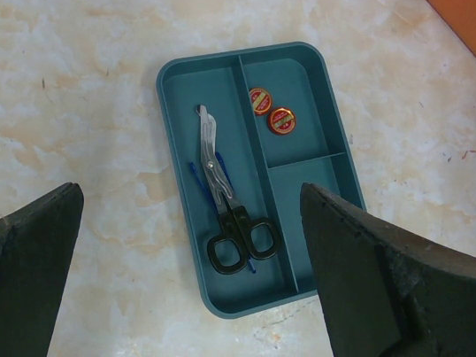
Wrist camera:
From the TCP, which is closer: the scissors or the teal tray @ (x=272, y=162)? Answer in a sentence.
Looking at the scissors and the teal tray, the one closer to the robot's fingers is the scissors.

